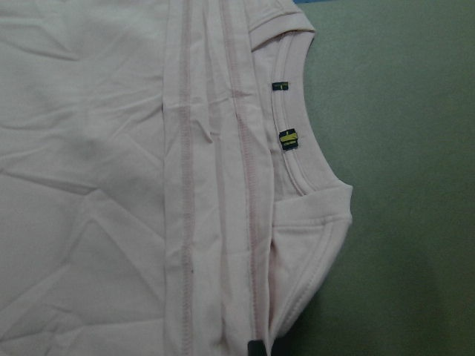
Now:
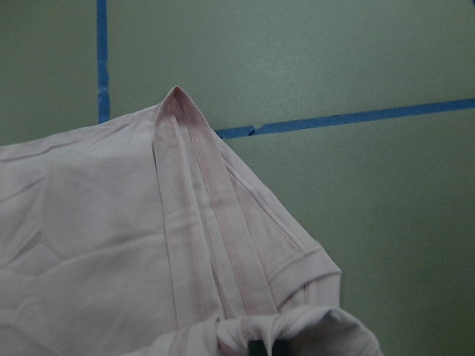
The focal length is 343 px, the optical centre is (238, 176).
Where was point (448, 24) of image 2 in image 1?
out of view
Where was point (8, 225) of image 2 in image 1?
[9, 68]
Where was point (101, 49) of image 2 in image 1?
out of view
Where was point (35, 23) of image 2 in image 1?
out of view
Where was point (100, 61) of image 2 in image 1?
out of view
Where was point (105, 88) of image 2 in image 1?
out of view
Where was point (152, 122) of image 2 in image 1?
out of view
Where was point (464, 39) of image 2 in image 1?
out of view
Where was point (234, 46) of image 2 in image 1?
out of view
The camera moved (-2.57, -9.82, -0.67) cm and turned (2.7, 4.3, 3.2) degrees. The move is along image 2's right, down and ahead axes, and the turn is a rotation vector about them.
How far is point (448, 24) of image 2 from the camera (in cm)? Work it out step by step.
In image 1: out of view, so can't triangulate
Depth by eye ≈ 35.6 cm
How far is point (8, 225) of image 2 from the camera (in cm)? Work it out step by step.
In image 1: (9, 68)
Lens distortion: small
With the camera's turn undone = (9, 68) rotated by (-2.7, -4.3, -3.2) degrees = (-32, 94)
Disparity in y = 94 - 225 = -131 px
Pixels from centre = 94 - 176 = -82 px
Depth = (focal length * move down - pixels from centre * move ahead) / disparity = (343 * (-9.82) - (-82) * (-0.67)) / (-131) = (-3368.26 - 54.94) / (-131) = -3423.2 / (-131) = 26.1 cm
